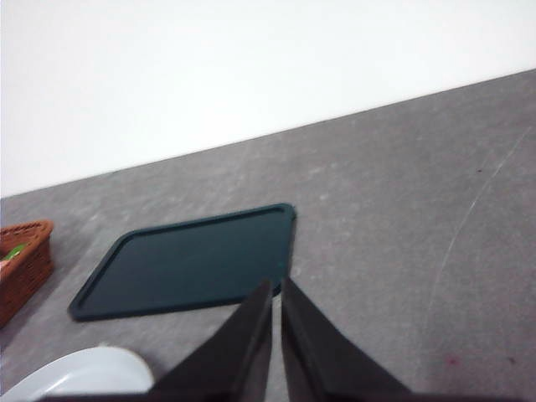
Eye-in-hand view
how much further does the gripper need to advance to be level with the white plate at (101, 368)
=> 16.8cm
In the end effector frame, what up/down move lines me up with the white plate?
=> 20.2cm down
What side-to-side motion aligns the claw with the white plate?
=> 16.1cm left
